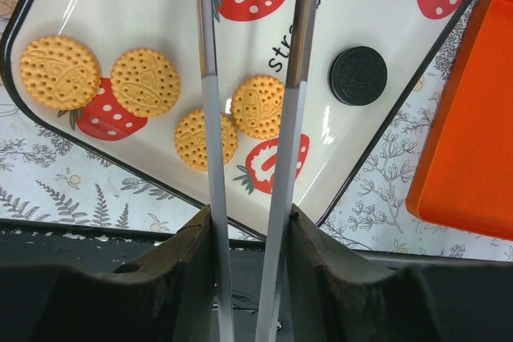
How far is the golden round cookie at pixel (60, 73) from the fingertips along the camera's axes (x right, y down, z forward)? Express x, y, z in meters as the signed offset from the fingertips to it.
(-0.131, -0.087, 0.059)

